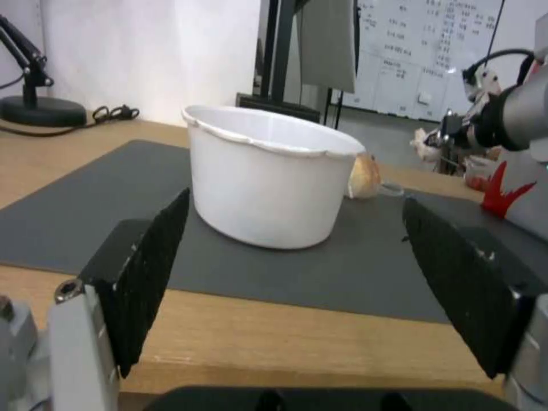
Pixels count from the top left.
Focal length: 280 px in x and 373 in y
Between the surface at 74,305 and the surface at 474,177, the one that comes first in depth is the surface at 74,305.
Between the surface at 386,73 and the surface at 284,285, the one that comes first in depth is the surface at 284,285.
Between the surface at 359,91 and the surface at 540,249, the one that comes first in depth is the surface at 540,249.
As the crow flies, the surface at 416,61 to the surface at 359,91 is 62 cm.
